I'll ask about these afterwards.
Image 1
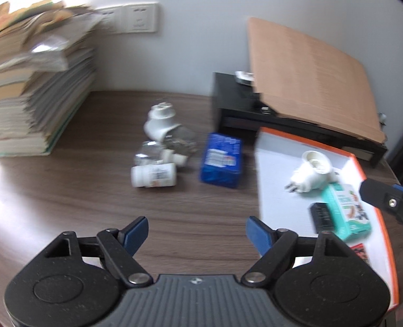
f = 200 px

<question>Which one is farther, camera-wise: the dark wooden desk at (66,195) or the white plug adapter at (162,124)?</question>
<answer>The white plug adapter.</answer>
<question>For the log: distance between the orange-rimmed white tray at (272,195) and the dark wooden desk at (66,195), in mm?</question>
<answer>That's roughly 325mm.</answer>
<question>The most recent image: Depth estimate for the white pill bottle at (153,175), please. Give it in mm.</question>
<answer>Roughly 263mm from the viewpoint.</answer>
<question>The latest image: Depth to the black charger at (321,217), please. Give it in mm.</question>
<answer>I'd say 250mm.</answer>
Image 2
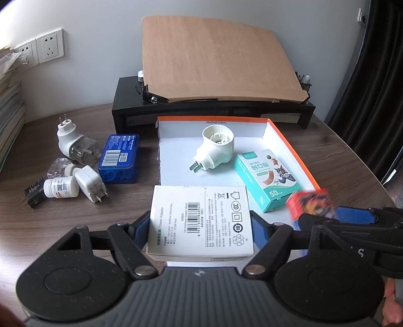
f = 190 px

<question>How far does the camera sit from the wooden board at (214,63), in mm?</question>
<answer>Depth: 353mm.</answer>
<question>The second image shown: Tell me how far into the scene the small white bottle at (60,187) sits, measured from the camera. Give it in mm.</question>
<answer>I'd say 222mm.</answer>
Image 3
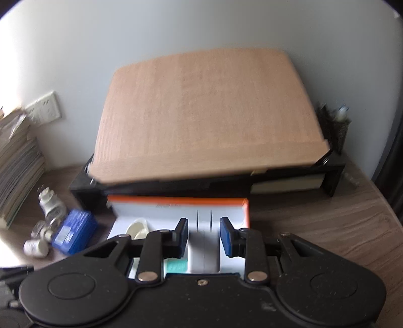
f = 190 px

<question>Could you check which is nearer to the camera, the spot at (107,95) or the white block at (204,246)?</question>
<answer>The white block at (204,246), by the look of it.</answer>
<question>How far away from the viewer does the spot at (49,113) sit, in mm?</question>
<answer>Roughly 404mm.</answer>
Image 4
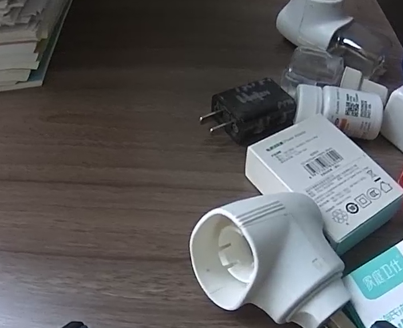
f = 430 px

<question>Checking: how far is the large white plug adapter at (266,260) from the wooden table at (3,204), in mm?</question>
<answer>Approximately 174mm.</answer>
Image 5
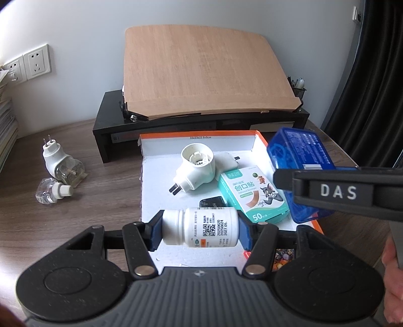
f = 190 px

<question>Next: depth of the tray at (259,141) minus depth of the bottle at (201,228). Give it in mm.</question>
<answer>232mm behind.</answer>
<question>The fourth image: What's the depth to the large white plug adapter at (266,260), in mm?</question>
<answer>It's roughly 171mm from the lens.</answer>
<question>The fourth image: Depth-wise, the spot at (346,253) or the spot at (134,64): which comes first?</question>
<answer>The spot at (346,253) is in front.</answer>
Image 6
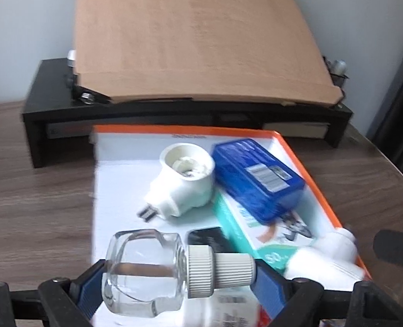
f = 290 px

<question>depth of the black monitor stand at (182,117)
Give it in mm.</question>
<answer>Close to 370mm.</answer>
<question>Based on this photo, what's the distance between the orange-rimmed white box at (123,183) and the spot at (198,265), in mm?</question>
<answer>Close to 208mm.</answer>
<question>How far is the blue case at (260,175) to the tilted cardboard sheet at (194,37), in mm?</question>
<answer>Looks like 220mm.</answer>
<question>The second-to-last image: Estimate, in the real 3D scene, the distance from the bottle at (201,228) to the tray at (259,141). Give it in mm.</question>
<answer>roughly 277mm</answer>
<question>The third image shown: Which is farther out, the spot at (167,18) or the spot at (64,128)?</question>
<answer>It's the spot at (64,128).</answer>
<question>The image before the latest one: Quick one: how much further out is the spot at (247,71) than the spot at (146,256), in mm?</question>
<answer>The gap is 310mm.</answer>
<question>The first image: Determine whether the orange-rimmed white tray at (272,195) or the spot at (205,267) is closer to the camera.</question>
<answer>Looks like the spot at (205,267).</answer>
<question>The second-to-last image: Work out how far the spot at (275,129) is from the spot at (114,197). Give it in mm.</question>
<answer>Estimated: 406mm.</answer>
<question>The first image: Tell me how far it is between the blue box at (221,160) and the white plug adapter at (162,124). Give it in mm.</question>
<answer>Straight line: 117mm.</answer>
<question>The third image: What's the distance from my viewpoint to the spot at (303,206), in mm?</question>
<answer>293mm from the camera.</answer>
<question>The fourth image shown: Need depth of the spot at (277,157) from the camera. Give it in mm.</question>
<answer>It's 239mm away.</answer>
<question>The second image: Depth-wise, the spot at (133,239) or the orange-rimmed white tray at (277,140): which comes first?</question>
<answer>The spot at (133,239) is closer to the camera.</answer>
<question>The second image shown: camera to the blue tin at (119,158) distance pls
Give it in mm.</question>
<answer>I'd say 271mm.</answer>
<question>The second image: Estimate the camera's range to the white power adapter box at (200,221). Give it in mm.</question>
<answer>129mm.</answer>
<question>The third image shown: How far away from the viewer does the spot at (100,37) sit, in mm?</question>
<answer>304mm, roughly.</answer>
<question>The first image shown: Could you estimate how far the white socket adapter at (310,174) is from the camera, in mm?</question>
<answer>Roughly 279mm.</answer>
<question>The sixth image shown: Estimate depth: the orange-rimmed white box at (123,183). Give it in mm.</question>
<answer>Depth: 312mm.</answer>
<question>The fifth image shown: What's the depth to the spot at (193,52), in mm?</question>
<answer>That's 355mm.</answer>
